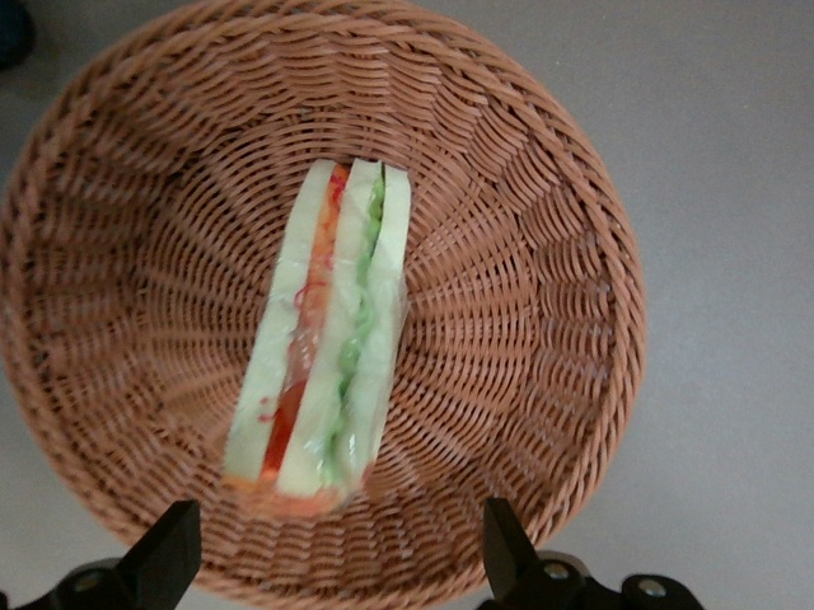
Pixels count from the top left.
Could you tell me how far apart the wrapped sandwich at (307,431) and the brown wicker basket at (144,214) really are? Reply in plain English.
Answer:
The estimated distance from the brown wicker basket at (144,214) to the wrapped sandwich at (307,431) is 16.4 cm.
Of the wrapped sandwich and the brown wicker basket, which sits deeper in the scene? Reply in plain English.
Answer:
Of the wrapped sandwich and the brown wicker basket, the one sitting further away is the brown wicker basket.
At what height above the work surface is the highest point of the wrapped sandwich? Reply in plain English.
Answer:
The top of the wrapped sandwich is 13.2 cm above the work surface.
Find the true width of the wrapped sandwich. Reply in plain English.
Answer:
For the wrapped sandwich, the width is 4.9 cm.
